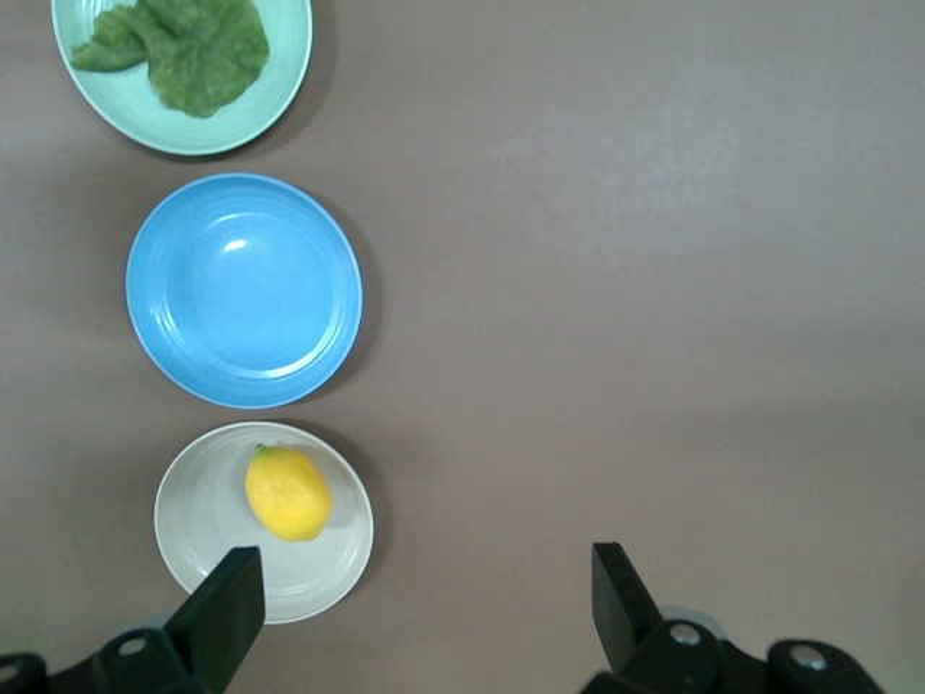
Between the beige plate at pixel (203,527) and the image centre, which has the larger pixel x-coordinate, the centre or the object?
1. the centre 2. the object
1. the centre
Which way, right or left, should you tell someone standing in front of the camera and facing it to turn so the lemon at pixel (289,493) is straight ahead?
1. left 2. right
2. right
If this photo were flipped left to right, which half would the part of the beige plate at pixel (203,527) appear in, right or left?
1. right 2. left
1. right
